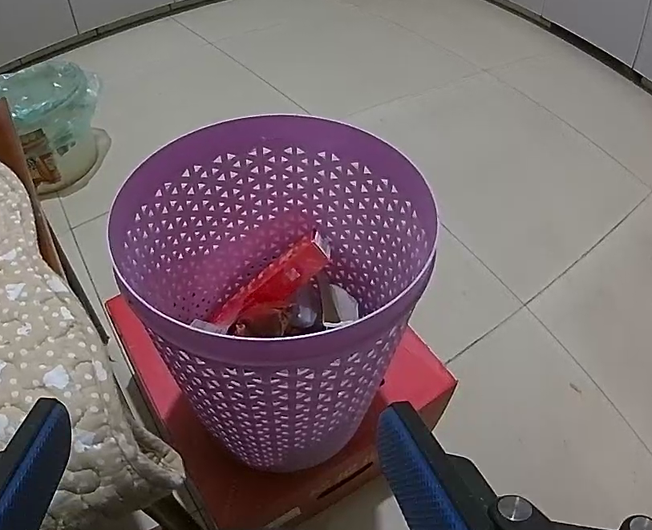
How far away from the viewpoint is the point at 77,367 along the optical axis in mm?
207

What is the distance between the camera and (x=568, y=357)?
73.3cm

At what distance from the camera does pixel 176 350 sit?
26.5cm

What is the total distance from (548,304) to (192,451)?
25.09 inches

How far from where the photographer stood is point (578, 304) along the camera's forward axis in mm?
803

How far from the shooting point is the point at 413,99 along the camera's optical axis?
3.965 feet

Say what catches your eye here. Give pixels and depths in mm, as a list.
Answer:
- plastic-wrapped pot (52, 123): 827 mm
- red box (417, 371): 519 mm
- purple perforated waste basket (273, 283): 422 mm

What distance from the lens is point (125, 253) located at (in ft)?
1.024

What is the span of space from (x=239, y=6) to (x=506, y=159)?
1.154m

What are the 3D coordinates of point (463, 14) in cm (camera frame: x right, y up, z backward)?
(56.8, 93.9, -166.6)

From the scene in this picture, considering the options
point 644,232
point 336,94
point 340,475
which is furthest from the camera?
point 336,94

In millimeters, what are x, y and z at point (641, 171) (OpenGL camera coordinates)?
(838, 239, -1083)

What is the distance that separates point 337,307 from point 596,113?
1.231 metres

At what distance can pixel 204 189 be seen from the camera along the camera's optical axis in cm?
39.1

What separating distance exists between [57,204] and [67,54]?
0.824 metres

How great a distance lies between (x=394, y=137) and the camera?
3.580 ft

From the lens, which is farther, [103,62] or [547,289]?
[103,62]

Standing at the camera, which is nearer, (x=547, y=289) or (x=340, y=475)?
(x=340, y=475)
